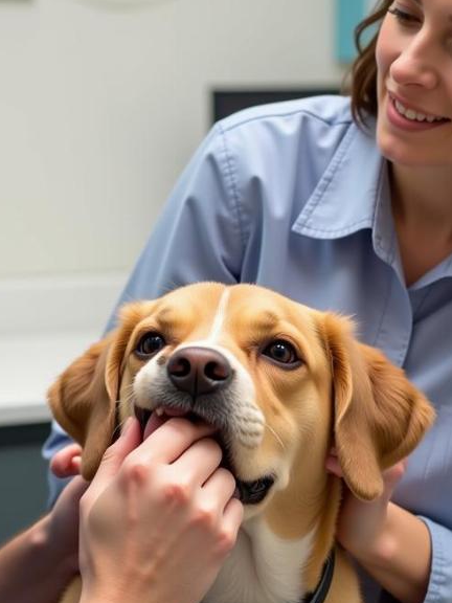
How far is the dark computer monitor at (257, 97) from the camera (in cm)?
258.0
